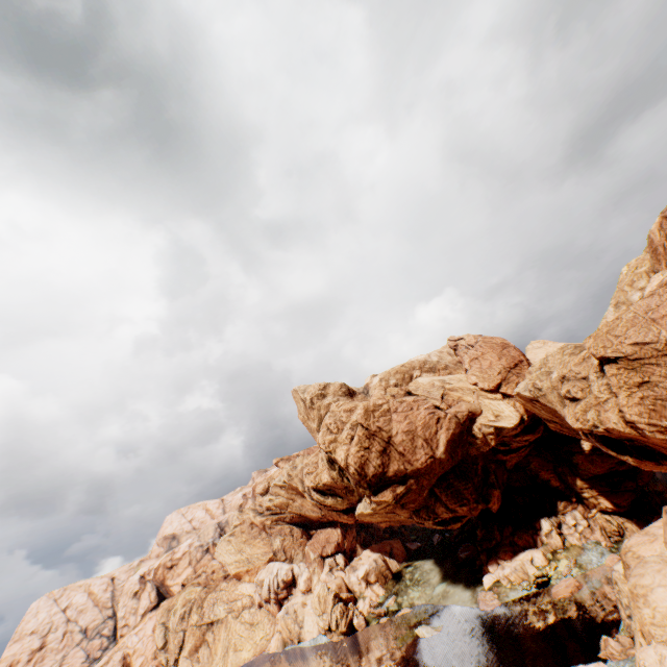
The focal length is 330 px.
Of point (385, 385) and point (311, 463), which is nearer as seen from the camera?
point (385, 385)

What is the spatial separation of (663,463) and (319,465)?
188 ft

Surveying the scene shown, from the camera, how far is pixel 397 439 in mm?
50750

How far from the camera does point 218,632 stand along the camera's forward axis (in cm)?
7438

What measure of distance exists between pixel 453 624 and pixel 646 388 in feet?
143

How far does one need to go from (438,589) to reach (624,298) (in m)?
58.0

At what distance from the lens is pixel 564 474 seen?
59.7 meters

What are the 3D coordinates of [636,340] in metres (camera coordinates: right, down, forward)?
(26.95, 0.60, 29.69)

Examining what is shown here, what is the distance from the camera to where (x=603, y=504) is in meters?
55.7

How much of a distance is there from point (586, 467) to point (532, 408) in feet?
60.0

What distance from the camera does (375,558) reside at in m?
72.4

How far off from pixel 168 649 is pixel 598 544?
295 feet

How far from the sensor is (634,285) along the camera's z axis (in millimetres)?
41062

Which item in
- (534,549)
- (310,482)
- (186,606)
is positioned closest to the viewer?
(534,549)

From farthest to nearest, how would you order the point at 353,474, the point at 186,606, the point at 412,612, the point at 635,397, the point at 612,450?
the point at 186,606
the point at 412,612
the point at 353,474
the point at 612,450
the point at 635,397

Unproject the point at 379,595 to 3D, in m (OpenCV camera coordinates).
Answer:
(9.26, 52.31, 66.56)

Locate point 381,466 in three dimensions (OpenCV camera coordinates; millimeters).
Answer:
(7293, 19997, 50188)

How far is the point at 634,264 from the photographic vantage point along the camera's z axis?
154 feet

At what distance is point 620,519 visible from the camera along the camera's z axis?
180 feet

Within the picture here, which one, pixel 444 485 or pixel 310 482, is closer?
pixel 444 485

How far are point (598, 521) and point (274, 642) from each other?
65.6 meters

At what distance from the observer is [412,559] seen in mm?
76250

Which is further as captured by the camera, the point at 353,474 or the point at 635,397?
the point at 353,474
